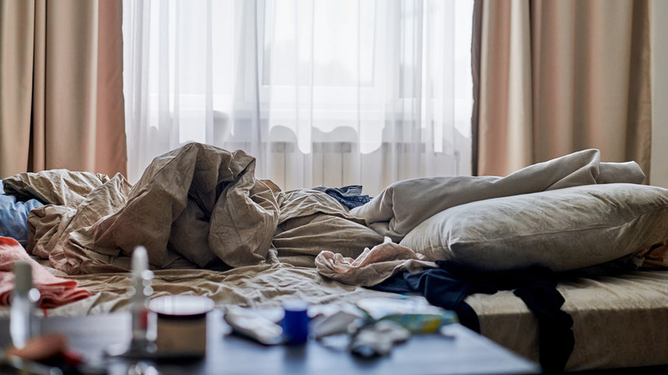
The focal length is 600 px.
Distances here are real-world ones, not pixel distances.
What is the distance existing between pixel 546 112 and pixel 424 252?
204 cm

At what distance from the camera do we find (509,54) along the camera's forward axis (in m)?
3.13

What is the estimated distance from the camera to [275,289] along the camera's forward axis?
1269 mm

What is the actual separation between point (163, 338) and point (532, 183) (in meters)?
1.10

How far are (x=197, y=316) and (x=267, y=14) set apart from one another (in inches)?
94.0

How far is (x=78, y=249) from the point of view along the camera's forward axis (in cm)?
144

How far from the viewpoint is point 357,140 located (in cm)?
296

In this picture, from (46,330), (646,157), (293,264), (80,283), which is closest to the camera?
(46,330)

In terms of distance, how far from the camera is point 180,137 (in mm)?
2854

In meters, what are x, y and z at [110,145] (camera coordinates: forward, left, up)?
(2.82, 1.06, 0.20)

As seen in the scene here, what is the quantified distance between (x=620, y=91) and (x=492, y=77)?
27.5 inches

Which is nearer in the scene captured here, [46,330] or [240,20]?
[46,330]

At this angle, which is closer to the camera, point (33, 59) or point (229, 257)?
point (229, 257)

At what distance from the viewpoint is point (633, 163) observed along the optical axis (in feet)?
5.46

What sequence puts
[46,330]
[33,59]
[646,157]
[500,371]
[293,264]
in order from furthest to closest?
[646,157] > [33,59] > [293,264] > [46,330] > [500,371]

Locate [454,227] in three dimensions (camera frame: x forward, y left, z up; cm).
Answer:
(131, -26, -9)

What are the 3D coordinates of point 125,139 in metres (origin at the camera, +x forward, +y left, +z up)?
(2.83, 0.99, 0.23)

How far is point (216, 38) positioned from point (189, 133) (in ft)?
1.55

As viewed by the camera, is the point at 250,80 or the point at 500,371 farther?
the point at 250,80

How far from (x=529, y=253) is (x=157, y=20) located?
7.30 ft

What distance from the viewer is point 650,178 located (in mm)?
3109

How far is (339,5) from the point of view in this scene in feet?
9.71

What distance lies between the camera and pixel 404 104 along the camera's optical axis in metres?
3.01
